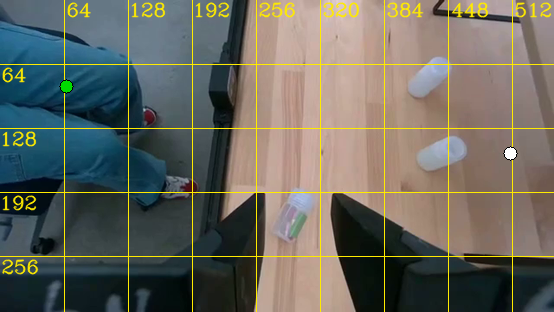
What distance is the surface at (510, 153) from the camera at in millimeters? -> 413
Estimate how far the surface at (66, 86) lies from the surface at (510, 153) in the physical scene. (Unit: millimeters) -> 852
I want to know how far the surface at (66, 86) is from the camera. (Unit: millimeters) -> 621
